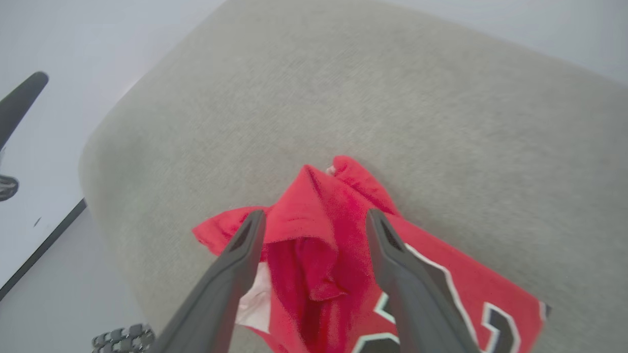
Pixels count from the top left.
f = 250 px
From where this photo was taken, how far away is the point at (x=434, y=161)? Somewhere near 22.0cm.
Nearer to camera: the point at (x=492, y=321), or the point at (x=458, y=94)? That's the point at (x=492, y=321).
I'm trying to figure out how much farther back the point at (x=167, y=233) is than the point at (x=532, y=71). Any idea? The point at (x=167, y=233) is farther by 5.0cm.
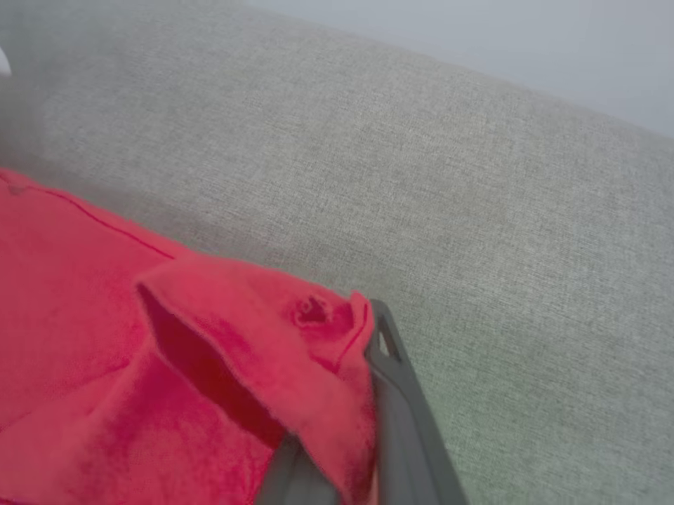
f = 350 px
From where this photo was taken, how far away is the point at (x=596, y=72)? Somewhere near 32.3cm.
Nearer to camera: the point at (x=653, y=348), or the point at (x=24, y=76)? That's the point at (x=653, y=348).
